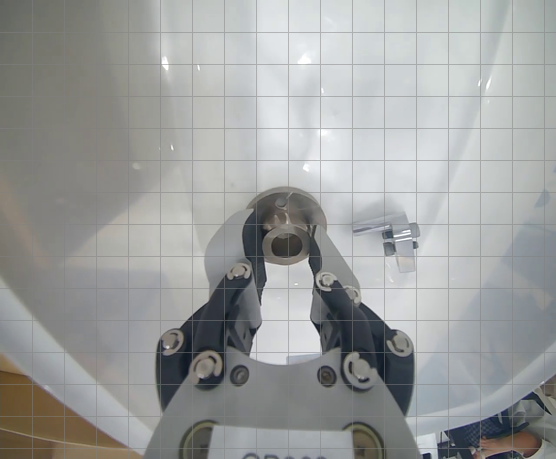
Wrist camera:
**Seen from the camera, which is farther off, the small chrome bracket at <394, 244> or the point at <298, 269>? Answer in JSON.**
{"estimate": "point at <298, 269>"}

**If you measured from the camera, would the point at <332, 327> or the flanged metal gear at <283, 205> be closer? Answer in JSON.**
{"estimate": "point at <332, 327>"}

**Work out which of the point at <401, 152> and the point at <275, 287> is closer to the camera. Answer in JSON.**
{"estimate": "point at <401, 152>"}

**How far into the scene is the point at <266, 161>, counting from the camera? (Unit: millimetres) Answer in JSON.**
{"estimate_mm": 122}

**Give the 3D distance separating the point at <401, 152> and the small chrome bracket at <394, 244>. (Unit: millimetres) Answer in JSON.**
{"estimate_mm": 60}

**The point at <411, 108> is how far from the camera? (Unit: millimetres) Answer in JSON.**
{"estimate_mm": 112}

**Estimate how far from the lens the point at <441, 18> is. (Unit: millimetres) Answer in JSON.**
{"estimate_mm": 89}

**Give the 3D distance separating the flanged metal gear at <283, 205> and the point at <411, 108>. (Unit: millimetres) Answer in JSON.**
{"estimate_mm": 91}

